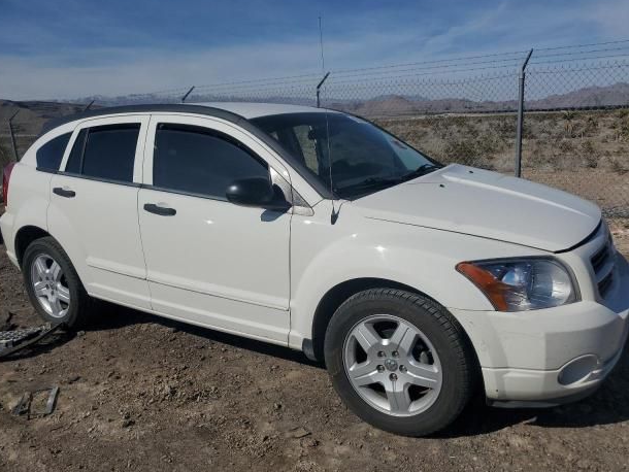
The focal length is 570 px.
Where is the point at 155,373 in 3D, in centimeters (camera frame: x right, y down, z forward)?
(-108, 93, 390)

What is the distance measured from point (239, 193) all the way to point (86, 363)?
6.38ft

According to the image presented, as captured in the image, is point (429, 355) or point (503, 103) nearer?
point (429, 355)

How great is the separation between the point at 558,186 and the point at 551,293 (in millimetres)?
9756

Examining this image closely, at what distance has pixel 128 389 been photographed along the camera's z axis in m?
3.71

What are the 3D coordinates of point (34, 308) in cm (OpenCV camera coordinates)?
(-241, 63, 496)

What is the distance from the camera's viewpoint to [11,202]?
470 cm

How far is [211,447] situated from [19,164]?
3104mm

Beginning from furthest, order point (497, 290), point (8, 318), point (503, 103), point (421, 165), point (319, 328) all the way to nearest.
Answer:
point (503, 103) → point (8, 318) → point (421, 165) → point (319, 328) → point (497, 290)

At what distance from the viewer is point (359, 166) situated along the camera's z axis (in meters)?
3.71

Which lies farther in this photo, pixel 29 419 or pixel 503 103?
pixel 503 103

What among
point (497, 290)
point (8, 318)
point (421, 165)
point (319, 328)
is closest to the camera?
point (497, 290)

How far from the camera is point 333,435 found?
10.1 feet

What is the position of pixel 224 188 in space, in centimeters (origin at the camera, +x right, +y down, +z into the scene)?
(-55, -29, 352)

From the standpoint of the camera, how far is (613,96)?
29.9 ft

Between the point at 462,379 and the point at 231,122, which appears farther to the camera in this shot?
the point at 231,122

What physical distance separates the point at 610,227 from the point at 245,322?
219 inches

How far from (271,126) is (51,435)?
2200 millimetres

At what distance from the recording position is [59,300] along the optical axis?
4643mm

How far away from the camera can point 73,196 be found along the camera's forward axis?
13.8 feet

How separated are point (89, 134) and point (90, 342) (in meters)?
1.60

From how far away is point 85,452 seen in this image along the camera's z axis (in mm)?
3042

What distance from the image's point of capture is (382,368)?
301 cm
